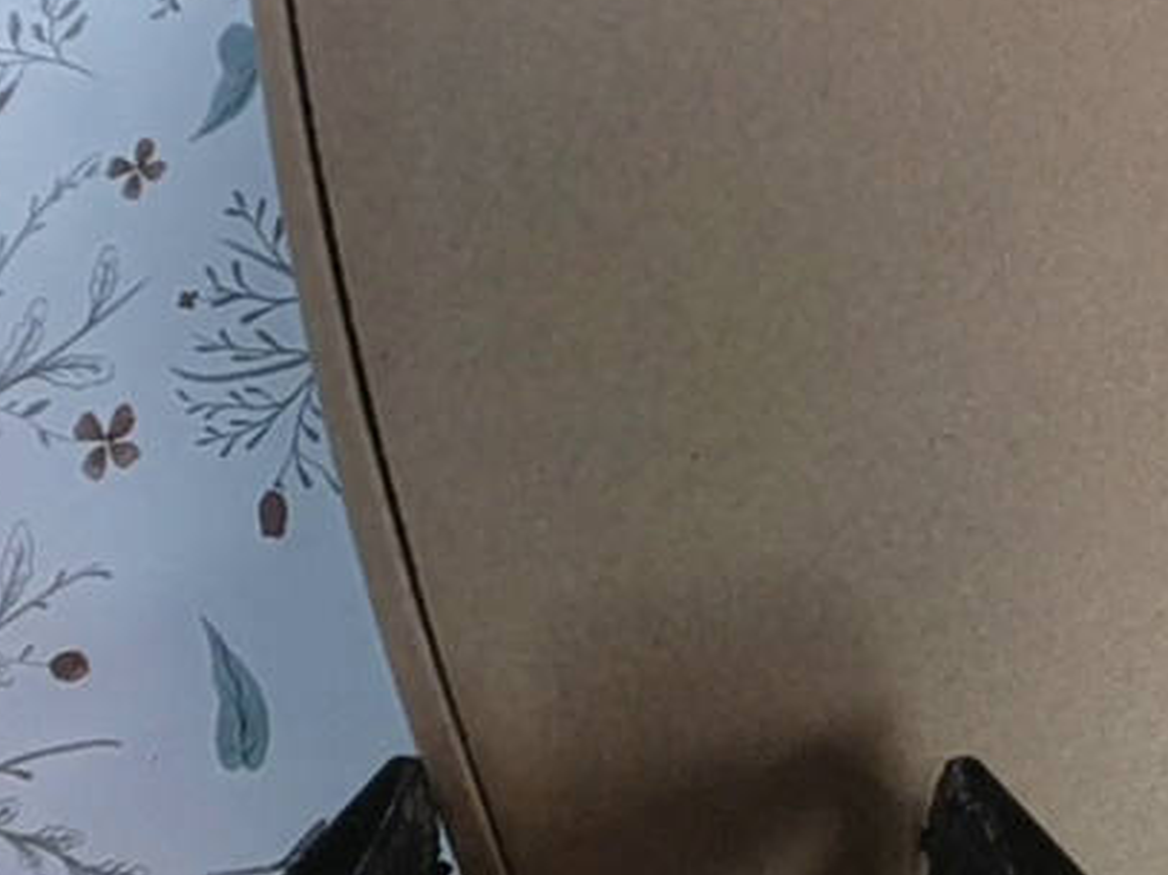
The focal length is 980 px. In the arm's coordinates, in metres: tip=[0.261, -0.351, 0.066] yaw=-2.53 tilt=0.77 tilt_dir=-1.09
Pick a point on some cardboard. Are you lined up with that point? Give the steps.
Cardboard: at (950, 185)
Spot straight below the gripper: (685, 814)
Offset right in the image ≈ 0.033 m
Offset up in the image ≈ 0.072 m
Image right, in the arm's axes = (cos(yaw), sin(yaw)) = (cos(-2.53), sin(-2.53)) = (-0.819, -0.574)
Image up, in the arm's axes = (-sin(yaw), cos(yaw)) = (0.574, -0.819)
Move = offset right × image right + offset up × image up = 0.033 × (-0.819, -0.574) + 0.072 × (0.574, -0.819) = (0.014, -0.078) m
Goal = tip + move = (0.261, -0.351) + (0.014, -0.078) = (0.275, -0.429) m
Length of the move = √(0.014² + (-0.078)²) = 0.079 m
Lined up (within 0.02 m)? 0.079 ≥ 0.02, so no
